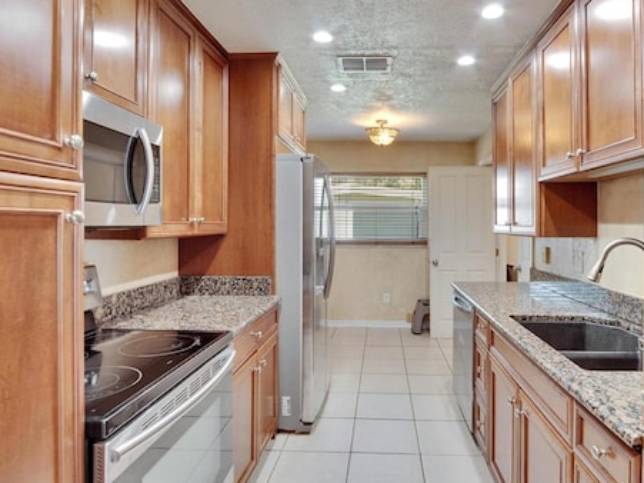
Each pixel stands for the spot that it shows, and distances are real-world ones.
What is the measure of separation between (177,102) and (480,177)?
3689mm

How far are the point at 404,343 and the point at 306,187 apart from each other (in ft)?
9.04

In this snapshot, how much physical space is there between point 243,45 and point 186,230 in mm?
1188

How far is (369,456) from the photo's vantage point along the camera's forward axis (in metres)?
2.51

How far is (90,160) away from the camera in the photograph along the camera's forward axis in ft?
5.05

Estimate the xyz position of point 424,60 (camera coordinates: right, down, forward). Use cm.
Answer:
(68, -118, 268)

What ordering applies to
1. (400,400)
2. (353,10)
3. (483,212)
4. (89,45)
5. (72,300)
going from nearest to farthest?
(72,300) → (89,45) → (353,10) → (400,400) → (483,212)

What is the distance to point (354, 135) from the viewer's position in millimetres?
5112

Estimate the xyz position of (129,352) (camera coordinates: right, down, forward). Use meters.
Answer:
(-0.69, 0.40, 1.69)

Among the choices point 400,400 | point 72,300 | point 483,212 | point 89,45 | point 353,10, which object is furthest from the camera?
point 483,212

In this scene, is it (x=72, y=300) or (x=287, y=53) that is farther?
(x=287, y=53)

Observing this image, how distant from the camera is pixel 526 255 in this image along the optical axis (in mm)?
3698

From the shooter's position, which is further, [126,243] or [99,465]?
[126,243]

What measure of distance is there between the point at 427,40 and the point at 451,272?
3.16m

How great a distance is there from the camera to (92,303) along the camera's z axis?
1.95 m

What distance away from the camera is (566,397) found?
1249 mm

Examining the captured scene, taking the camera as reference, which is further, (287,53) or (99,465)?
(287,53)

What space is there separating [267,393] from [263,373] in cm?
19

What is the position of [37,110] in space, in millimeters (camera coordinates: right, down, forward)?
(-569, -269, 940)

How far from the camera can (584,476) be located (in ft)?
3.77

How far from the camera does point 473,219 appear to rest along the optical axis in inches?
193

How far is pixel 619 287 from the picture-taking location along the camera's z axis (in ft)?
6.57

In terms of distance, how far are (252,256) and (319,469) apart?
129cm
